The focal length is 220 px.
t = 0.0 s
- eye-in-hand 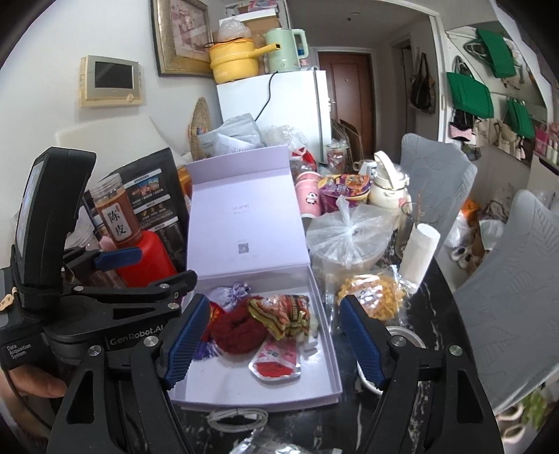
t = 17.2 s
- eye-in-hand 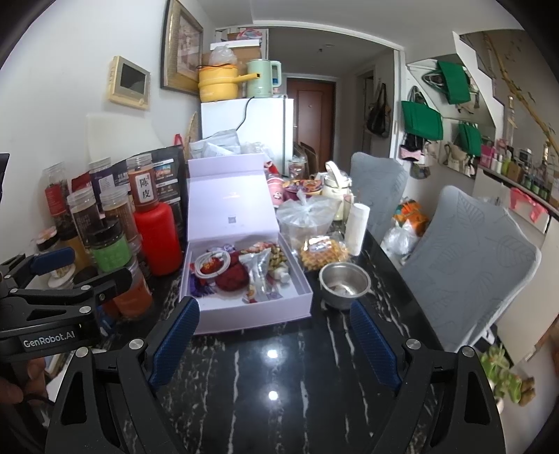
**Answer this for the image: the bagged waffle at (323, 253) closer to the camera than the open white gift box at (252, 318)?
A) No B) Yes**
A

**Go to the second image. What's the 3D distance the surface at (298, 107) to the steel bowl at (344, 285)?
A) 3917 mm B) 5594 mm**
A

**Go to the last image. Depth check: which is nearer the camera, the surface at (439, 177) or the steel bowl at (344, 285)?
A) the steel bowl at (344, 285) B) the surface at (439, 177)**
A

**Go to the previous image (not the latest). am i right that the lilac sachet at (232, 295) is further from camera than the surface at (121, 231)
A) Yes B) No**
A

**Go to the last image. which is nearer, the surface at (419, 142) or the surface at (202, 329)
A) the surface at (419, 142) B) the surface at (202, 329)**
B

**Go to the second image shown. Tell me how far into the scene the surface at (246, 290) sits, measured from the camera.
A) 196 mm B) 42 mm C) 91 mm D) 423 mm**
D

